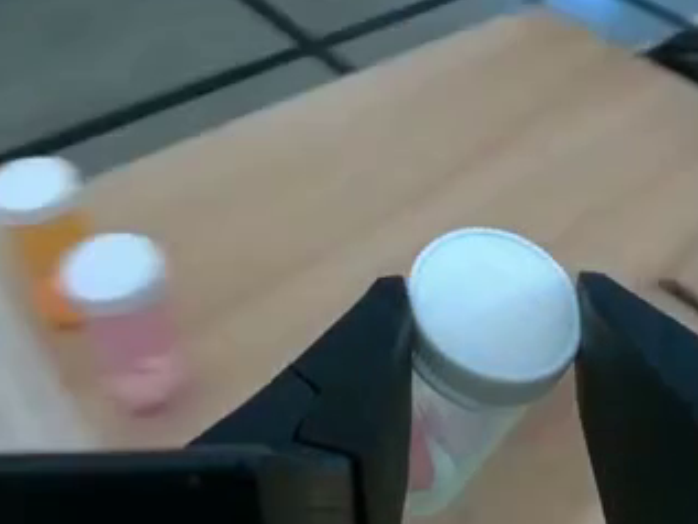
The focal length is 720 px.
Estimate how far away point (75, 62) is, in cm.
216.2
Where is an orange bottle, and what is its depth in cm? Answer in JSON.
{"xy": [27, 192], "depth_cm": 22.5}
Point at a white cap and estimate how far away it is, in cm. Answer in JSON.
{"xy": [492, 291], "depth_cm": 10.4}
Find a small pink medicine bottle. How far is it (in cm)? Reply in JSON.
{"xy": [115, 265], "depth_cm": 20.3}
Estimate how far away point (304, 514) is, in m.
0.053
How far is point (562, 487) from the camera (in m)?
0.380
